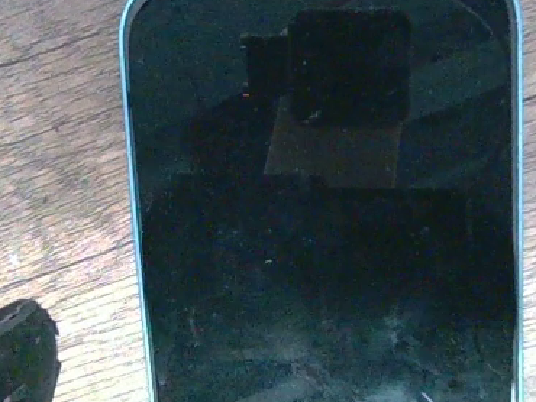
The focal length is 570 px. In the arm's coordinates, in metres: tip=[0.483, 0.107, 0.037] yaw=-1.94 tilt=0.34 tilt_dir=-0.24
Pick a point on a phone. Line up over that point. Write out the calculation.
Phone: at (325, 112)
Where the gripper would land: (313, 309)
Error right in the image ≈ 0.002 m
Error up in the image ≈ 0.037 m
Image right, in the arm's axes = (cos(yaw), sin(yaw)) = (cos(-1.94), sin(-1.94)) = (-0.361, -0.933)
Image up, in the arm's axes = (-sin(yaw), cos(yaw)) = (0.933, -0.361)
Move = error right × image right + error up × image up = 0.002 × (-0.361, -0.933) + 0.037 × (0.933, -0.361) = (0.034, -0.015) m
Goal = tip + move = (0.483, 0.107) + (0.034, -0.015) = (0.517, 0.092) m
Distance to move = √(0.034² + (-0.015)²) = 0.037 m
Already lined up (within 0.02 m)? 0.037 ≥ 0.02, so no
